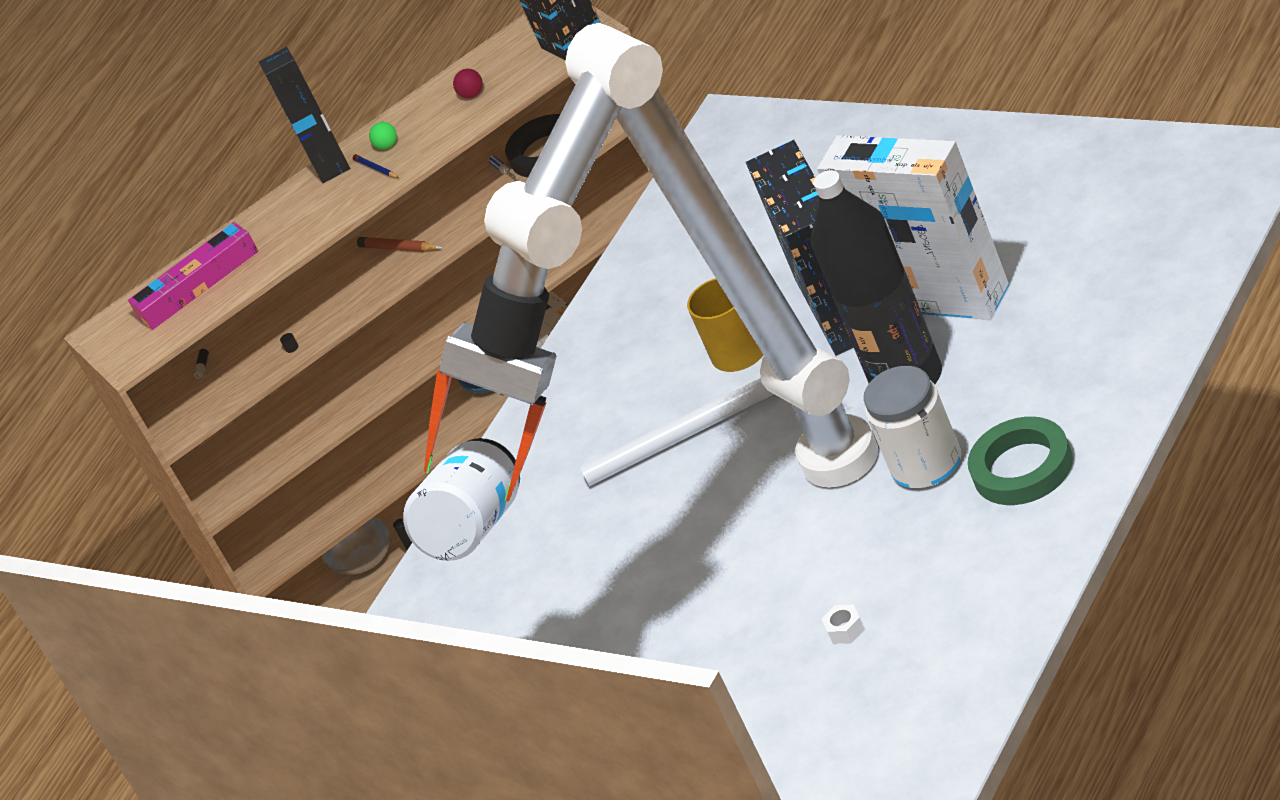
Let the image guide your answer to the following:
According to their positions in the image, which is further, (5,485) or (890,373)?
(5,485)

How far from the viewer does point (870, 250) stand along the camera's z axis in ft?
13.552

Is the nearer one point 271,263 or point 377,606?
point 377,606

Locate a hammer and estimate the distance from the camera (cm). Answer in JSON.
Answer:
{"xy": [675, 431], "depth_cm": 434.1}

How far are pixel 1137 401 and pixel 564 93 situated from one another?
1.558m

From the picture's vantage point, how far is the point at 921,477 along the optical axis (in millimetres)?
4139

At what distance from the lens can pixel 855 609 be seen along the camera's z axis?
13.205ft

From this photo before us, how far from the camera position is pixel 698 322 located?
437.7 cm

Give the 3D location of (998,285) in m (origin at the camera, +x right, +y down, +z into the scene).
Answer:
(0.423, -0.135, 4.334)

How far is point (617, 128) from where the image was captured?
5.358m

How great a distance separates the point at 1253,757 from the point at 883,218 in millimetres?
1138

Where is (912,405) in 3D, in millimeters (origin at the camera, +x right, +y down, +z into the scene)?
(303, 6, 4078)

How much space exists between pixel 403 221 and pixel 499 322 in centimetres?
161.2

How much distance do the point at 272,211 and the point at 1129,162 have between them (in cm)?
137.2

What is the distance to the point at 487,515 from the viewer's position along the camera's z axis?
3.843 m

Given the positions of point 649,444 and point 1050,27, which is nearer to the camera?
point 649,444

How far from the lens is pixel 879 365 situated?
4240 mm

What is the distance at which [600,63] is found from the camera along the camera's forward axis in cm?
377.5

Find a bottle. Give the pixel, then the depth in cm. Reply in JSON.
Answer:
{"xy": [869, 283], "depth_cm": 415.5}
